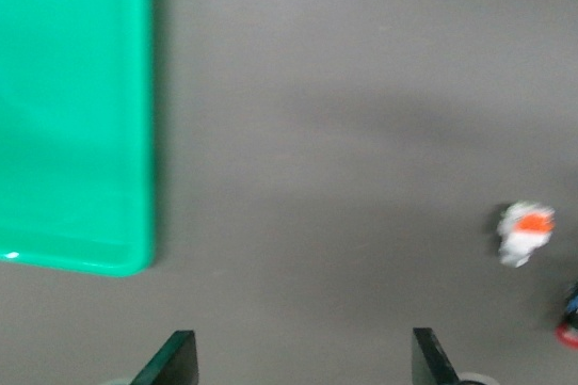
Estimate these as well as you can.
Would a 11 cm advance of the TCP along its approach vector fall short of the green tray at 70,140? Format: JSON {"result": true}
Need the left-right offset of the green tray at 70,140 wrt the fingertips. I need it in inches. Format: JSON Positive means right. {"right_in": -9.7}
